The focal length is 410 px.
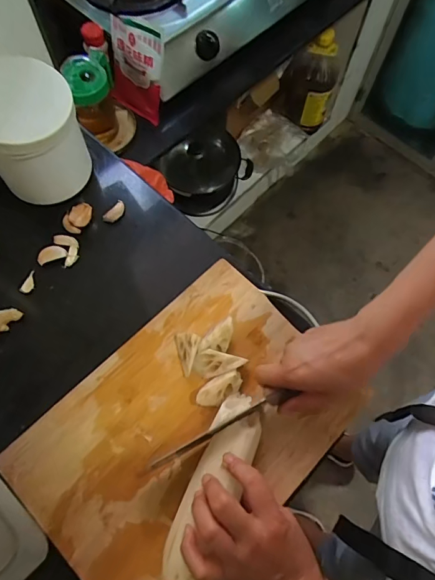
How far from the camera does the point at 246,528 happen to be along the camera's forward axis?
1.117ft

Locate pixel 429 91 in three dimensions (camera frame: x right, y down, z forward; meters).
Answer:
(0.726, -0.681, 1.421)

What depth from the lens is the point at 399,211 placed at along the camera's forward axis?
4.961ft

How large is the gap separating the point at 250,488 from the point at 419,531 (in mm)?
147

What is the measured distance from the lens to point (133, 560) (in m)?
0.394

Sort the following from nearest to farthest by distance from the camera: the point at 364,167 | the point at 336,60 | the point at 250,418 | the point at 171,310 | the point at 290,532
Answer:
the point at 290,532
the point at 250,418
the point at 171,310
the point at 336,60
the point at 364,167

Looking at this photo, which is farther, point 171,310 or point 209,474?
point 171,310

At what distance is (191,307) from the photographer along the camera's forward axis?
19.47 inches

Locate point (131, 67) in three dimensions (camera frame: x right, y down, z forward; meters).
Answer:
(-0.157, -0.407, 0.758)

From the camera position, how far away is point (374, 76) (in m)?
1.546

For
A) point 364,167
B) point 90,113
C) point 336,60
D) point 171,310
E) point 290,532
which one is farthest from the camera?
point 364,167

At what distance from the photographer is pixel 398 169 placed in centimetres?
158.6

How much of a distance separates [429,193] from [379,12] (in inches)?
28.28

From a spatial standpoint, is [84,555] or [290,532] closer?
[290,532]

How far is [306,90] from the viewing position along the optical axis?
132.0cm

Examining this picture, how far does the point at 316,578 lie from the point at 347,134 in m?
1.565

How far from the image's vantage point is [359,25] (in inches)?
44.90

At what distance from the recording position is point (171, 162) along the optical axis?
119.1 centimetres

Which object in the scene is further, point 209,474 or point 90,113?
point 90,113

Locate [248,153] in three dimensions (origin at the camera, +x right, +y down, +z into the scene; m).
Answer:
(0.102, -0.445, 1.346)

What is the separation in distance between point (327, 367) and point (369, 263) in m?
1.163

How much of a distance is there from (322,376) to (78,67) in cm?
60.7

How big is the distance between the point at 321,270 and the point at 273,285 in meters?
0.175
